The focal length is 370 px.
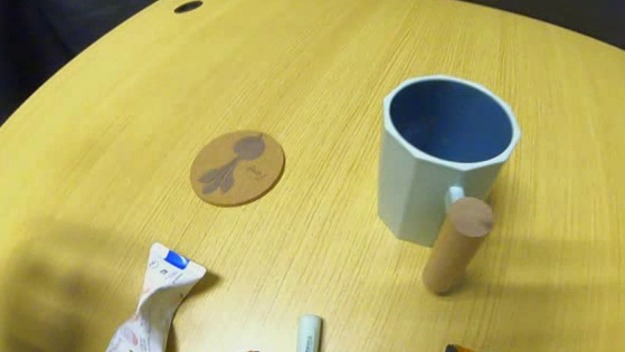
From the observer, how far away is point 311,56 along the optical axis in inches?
15.85

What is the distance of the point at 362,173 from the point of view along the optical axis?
28.5 cm

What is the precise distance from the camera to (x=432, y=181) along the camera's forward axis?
6.79 inches

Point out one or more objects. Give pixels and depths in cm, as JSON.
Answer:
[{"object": "counter", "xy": [584, 284], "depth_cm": 19.5}]

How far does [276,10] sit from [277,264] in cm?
45.1

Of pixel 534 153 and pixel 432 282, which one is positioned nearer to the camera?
pixel 432 282

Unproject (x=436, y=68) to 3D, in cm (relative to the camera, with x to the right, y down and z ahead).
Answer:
(13.4, -13.8, 36.9)

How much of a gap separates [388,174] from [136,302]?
20.6cm

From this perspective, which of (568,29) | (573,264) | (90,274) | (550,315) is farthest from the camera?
(568,29)

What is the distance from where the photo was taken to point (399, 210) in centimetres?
21.3

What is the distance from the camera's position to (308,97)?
0.353m

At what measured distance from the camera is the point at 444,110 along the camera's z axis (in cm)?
21.7

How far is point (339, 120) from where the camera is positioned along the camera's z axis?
0.327 m

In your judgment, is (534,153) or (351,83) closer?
(534,153)

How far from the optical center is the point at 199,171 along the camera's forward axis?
300mm

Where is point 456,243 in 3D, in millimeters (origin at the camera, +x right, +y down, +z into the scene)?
(62, 32, 143)

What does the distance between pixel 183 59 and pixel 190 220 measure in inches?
10.93

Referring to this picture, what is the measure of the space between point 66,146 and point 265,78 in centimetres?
25.2
